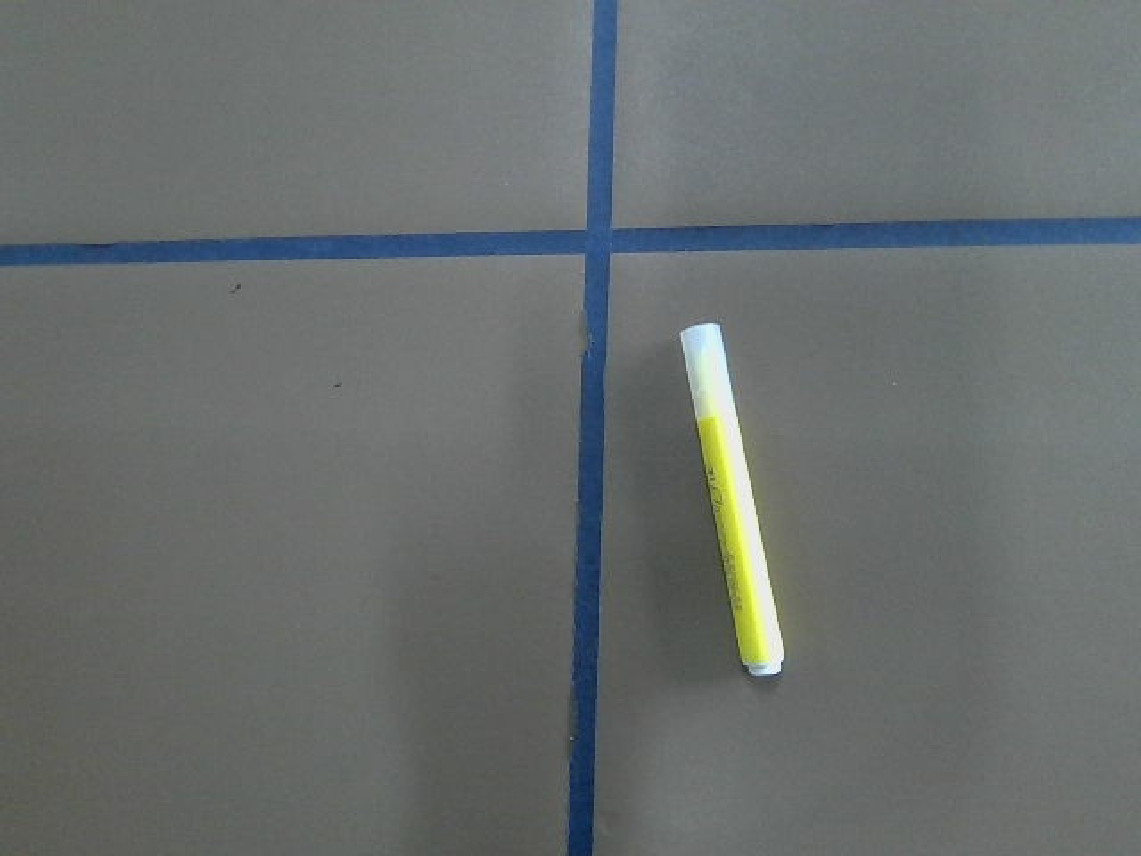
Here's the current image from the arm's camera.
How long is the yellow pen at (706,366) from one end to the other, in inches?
5 in
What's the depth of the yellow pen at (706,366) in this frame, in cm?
31 cm
